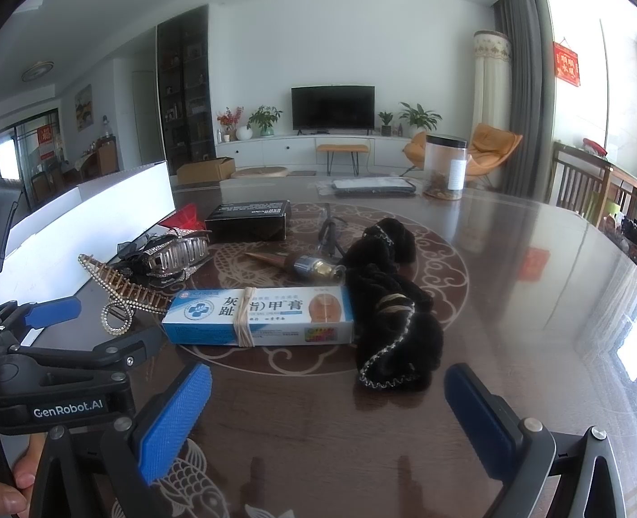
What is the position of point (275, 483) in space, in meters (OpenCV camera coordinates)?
(-0.024, 0.114, 0.106)

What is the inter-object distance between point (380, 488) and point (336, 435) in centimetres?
4.0

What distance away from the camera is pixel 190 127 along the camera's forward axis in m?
2.989

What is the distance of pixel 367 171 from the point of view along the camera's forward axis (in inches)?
108.38

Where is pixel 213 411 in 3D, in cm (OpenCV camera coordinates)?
(-6.7, 9.3, 14.5)

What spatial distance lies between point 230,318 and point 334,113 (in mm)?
3008

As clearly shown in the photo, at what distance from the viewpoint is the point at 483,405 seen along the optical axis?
0.070 metres

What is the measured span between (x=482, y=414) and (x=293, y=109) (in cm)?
321.5

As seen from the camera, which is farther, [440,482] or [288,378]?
[288,378]

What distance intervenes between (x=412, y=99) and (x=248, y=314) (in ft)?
9.990

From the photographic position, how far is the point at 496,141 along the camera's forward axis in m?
1.731

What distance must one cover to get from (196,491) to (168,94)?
13.271 ft

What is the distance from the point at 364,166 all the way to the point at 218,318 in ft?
9.172

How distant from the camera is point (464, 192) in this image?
0.535 metres

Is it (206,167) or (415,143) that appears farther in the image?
(206,167)

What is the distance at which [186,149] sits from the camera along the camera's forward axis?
3.124m

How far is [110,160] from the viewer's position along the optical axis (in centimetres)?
322.8

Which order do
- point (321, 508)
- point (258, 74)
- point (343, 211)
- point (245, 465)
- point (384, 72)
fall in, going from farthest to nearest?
point (258, 74), point (384, 72), point (343, 211), point (245, 465), point (321, 508)

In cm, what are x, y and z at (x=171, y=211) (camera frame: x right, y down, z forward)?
(-28.6, -9.7, 48.2)

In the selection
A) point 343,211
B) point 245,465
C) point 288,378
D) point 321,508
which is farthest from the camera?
point 343,211

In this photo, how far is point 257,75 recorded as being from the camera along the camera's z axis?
2646mm

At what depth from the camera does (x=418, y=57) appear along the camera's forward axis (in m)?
2.215

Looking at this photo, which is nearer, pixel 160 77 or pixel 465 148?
pixel 465 148
